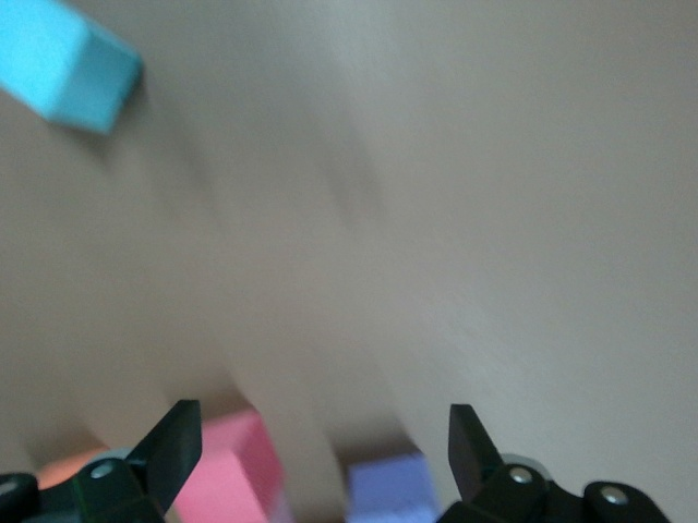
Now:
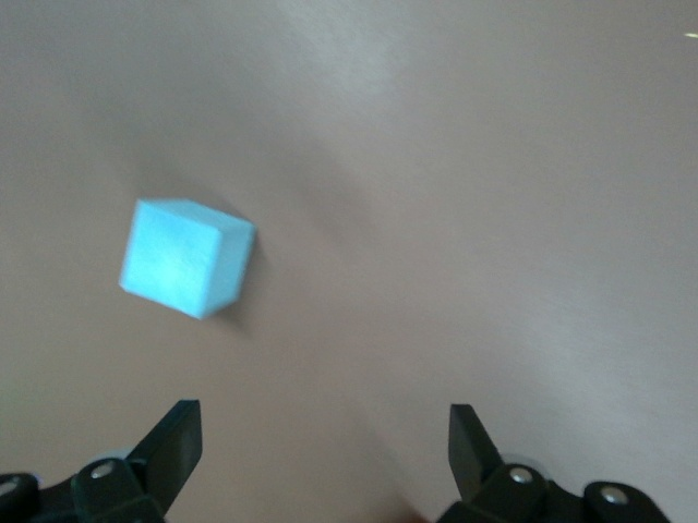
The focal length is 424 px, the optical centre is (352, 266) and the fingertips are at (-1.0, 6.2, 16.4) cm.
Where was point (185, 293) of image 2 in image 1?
[36, 86]
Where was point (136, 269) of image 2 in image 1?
out of view
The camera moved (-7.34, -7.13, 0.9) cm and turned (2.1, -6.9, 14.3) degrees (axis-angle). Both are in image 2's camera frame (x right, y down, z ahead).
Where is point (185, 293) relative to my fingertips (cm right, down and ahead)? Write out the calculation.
Same point in image 1: (36, 86)
Lens distortion: small
With the camera's turn undone = (36, 86) rotated by (-2.1, 6.9, -14.3) degrees = (83, 187)
Parallax in y = 187 - 293 = -106 px
Pixels from centre = 187 - 266 = -79 px
Depth = (focal length * move down - pixels from centre * move ahead) / parallax = (424 * (-7.13) - (-79) * 0.9) / (-106) = (-3023.12 - (-71.1)) / (-106) = -2952.02 / (-106) = 27.8 cm
Right of the camera = (x - centre x) * depth / focal length = (185 - 352) * 27.8 / 424 = -10.9 cm
Down from the camera = (y - centre y) * depth / focal length = (293 - 266) * 27.8 / 424 = 1.8 cm
From the fingertips = (right, down, depth) - fingertips = (-10.9, 1.8, 27.8) - (-1.0, 6.2, 16.4) = (-9.9, -4.4, 11.4) cm
Would closing now pinch that exact spot? no
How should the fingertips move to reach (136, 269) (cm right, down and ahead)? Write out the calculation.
Same point in image 1: out of view, so can't triangulate
Depth: about 27.7 cm
Right of the camera = (x - centre x) * depth / focal length = (136 - 352) * 27.7 / 424 = -14.1 cm
Down from the camera = (y - centre y) * depth / focal length = (269 - 266) * 27.7 / 424 = 0.2 cm
From the fingertips = (right, down, depth) - fingertips = (-14.1, 0.2, 27.7) - (-1.0, 6.2, 16.4) = (-13.1, -6.0, 11.3) cm
Would closing now pinch that exact spot? no
